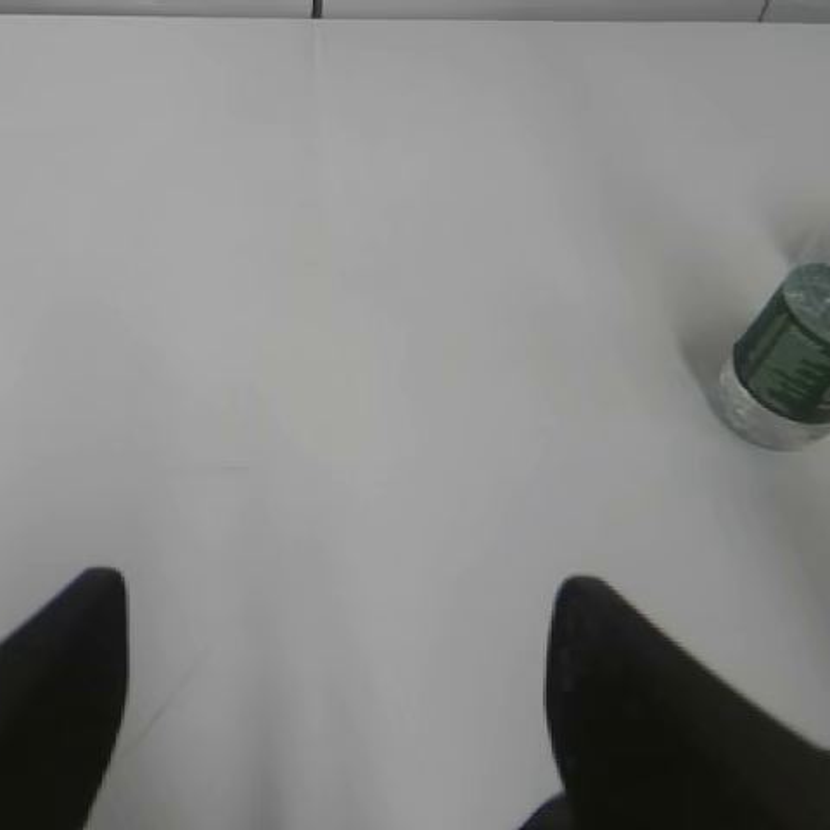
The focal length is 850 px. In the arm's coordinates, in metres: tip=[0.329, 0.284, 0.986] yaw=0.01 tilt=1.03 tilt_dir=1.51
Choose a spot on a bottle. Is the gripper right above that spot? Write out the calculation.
Bottle: pixel (803, 346)
Going straight down, the gripper lands: below the image
Error right in the image ≈ 0.203 m
Error up in the image ≈ 0.185 m
Image right, in the arm's axes = (cos(yaw), sin(yaw)) = (cos(0.01), sin(0.01)) = (1.000, 0.010)
Image up, in the arm's axes = (-sin(yaw), cos(yaw)) = (-0.010, 1.000)
Move = error right × image right + error up × image up = 0.203 × (1.000, 0.010) + 0.185 × (-0.010, 1.000) = (0.201, 0.187) m
New position = tip + move = (0.329, 0.284) + (0.201, 0.187) = (0.530, 0.471) m
Distance to move = √(0.201² + 0.187²) = 0.275 m
Lined up (within 0.02 m)? 0.275 ≥ 0.02, so no
